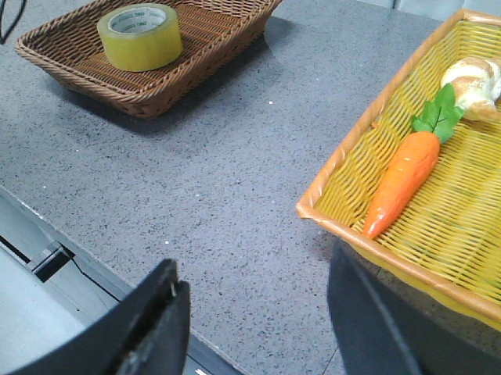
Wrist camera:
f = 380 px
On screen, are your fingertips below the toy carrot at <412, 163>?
Yes.
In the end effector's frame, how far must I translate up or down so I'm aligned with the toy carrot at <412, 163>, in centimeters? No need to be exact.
5 cm down.
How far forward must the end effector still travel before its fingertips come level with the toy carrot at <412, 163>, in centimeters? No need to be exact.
Roughly 26 cm.
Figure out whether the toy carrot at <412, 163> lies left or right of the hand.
Right.
